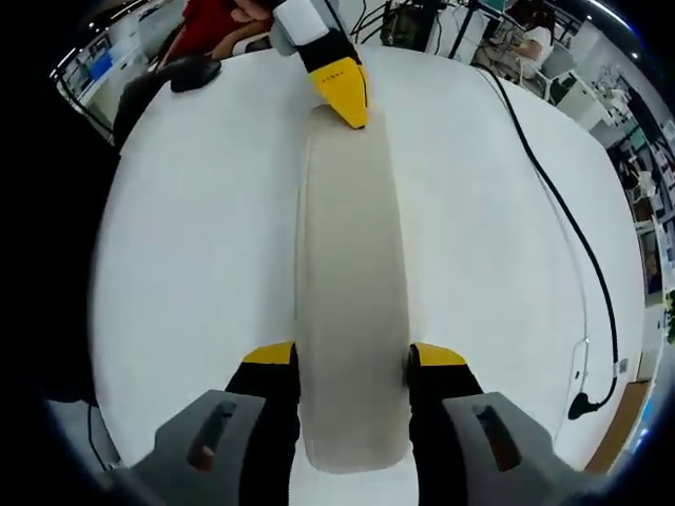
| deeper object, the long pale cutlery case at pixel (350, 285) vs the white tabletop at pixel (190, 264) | white tabletop |
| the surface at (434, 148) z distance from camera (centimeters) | 17.5 |
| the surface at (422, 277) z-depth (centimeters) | 14.2 |
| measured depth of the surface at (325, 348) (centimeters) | 9.9 |
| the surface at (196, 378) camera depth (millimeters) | 111 |
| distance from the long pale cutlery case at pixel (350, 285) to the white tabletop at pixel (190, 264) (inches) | 4.7 |
